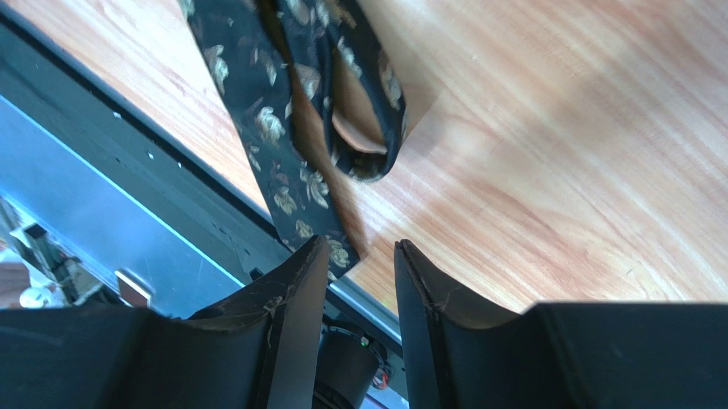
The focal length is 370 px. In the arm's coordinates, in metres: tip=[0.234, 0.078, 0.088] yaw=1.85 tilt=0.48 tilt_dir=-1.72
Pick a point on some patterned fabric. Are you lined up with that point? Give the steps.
Patterned fabric: at (243, 87)
Spot straight below the gripper: (421, 149)
Offset right in the image ≈ -0.107 m
Offset up in the image ≈ 0.026 m
Image right, in the arm's axes = (cos(yaw), sin(yaw)) = (cos(1.85), sin(1.85)) = (-0.276, 0.961)
Image up, in the arm's axes = (-sin(yaw), cos(yaw)) = (-0.961, -0.276)
Move = offset right * image right + offset up * image up = -0.107 * (-0.276, 0.961) + 0.026 * (-0.961, -0.276) = (0.005, -0.110) m
New position = tip + move = (0.234, 0.078) + (0.005, -0.110) = (0.239, -0.032) m
Length of the move = sqrt(0.005^2 + (-0.110)^2) = 0.110 m
Lined up (within 0.02 m)? 0.110 >= 0.02, so no
